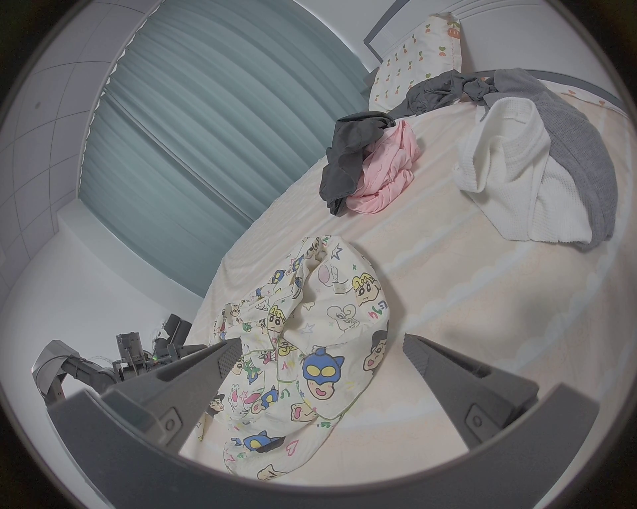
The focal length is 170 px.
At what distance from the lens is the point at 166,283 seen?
6.445 ft

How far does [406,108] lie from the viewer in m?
0.47

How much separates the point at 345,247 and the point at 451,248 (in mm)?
130

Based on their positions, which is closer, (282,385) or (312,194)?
(282,385)

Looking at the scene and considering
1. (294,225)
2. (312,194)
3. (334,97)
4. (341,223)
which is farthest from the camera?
(334,97)

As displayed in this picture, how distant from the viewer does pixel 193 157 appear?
119.4cm

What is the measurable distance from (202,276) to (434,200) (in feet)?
8.52

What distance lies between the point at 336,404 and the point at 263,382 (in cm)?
14.7

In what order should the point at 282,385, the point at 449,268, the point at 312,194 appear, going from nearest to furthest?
the point at 449,268 → the point at 282,385 → the point at 312,194

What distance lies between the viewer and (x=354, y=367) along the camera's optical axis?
13.6 centimetres

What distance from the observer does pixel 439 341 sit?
0.12m

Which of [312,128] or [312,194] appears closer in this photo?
[312,194]

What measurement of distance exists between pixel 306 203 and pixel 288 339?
1.587ft

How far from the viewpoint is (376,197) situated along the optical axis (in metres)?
0.29

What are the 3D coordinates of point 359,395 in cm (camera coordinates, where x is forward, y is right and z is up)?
(13.7, 4.1, -13.8)

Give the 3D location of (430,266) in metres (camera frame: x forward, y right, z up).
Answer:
(0.167, 0.122, -0.012)

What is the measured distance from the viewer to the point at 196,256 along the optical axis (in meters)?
1.86

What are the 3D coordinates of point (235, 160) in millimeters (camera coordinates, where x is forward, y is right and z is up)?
(1274, -709, 811)

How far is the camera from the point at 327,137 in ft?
4.05

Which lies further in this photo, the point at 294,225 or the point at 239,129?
the point at 239,129

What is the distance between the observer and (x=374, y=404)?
121 millimetres

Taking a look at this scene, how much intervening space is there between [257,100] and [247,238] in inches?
42.75

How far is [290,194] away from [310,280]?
806 mm
